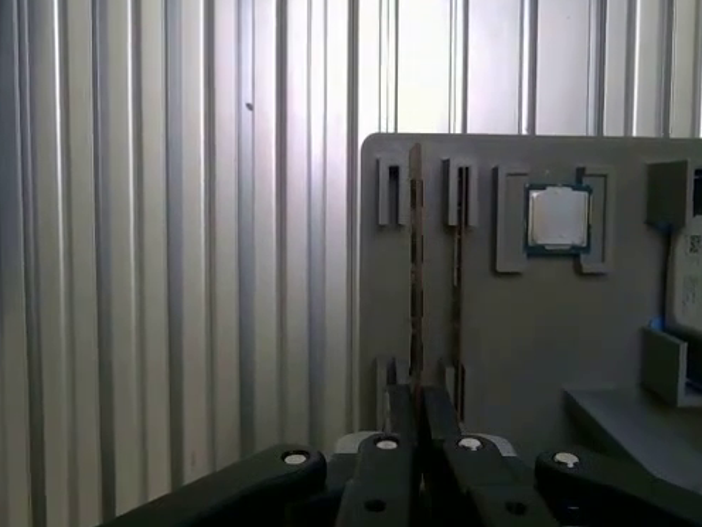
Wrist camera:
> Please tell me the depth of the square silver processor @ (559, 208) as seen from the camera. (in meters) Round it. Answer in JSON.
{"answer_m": 0.30}
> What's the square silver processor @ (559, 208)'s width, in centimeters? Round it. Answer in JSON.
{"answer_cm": 3}
